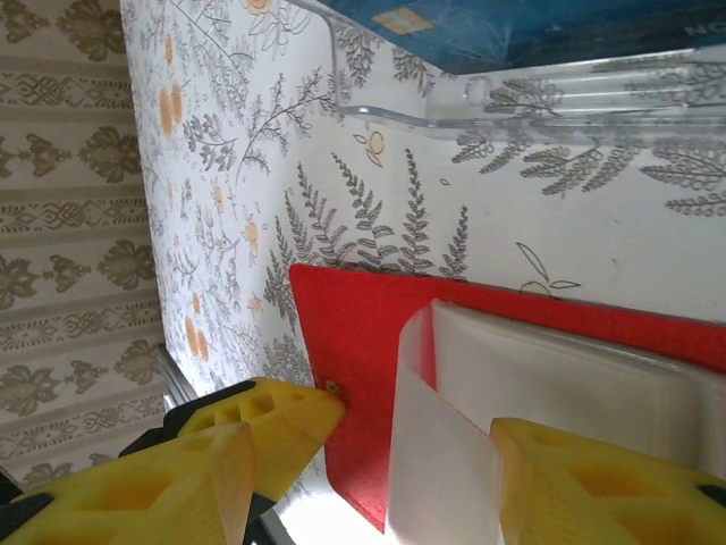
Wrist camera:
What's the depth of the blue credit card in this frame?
8.8cm.

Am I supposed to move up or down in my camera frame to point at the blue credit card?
Up.

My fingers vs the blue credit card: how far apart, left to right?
1.9cm to the right.

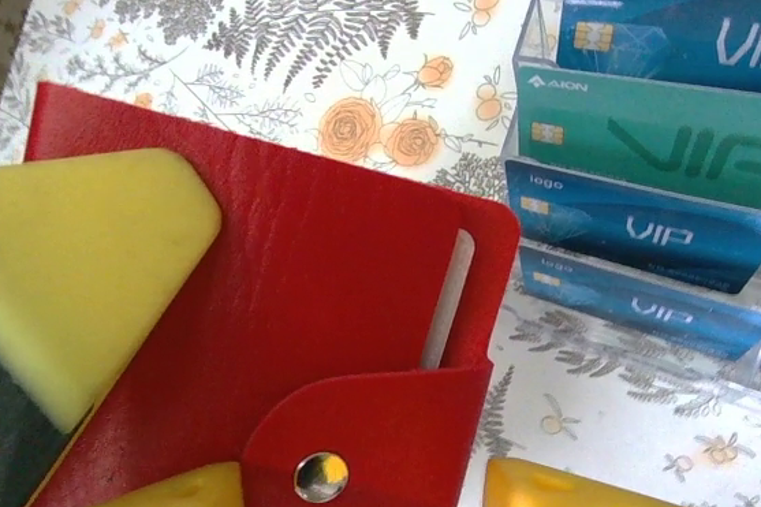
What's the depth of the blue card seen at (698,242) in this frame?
17.5cm.

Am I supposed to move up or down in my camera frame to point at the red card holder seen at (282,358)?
Up.

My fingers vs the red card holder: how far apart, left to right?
1.4cm to the left.

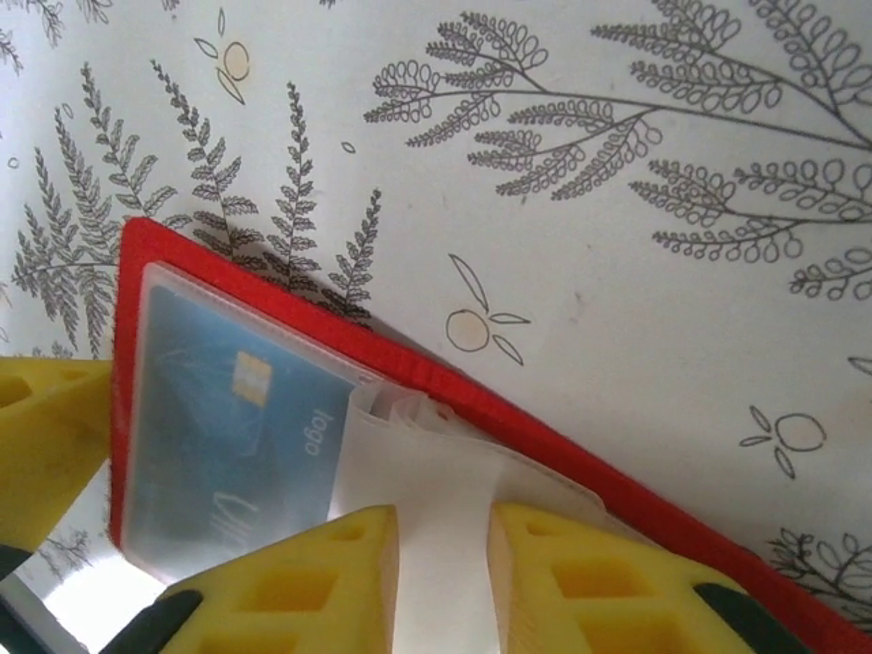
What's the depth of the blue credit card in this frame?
11.5cm.

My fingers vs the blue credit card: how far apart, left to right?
4.4cm to the left.

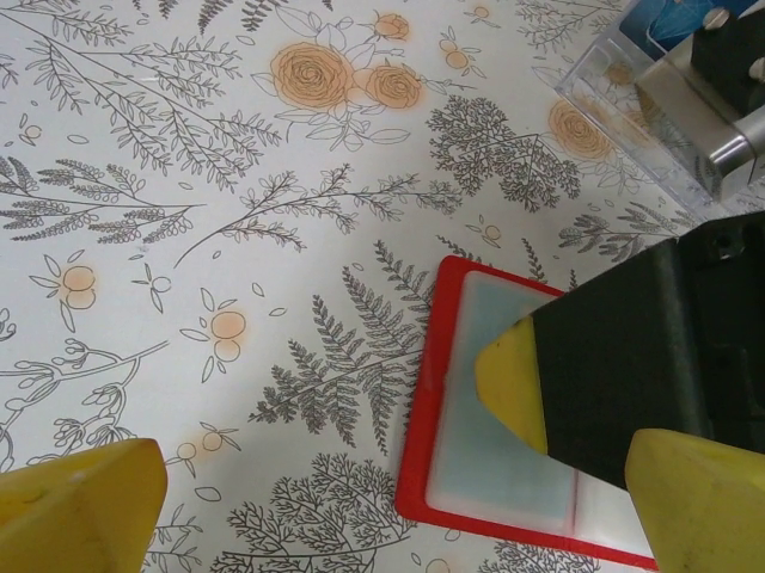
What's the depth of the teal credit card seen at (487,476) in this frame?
17.7cm.

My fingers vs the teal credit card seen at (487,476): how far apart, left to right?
3.6cm to the right.

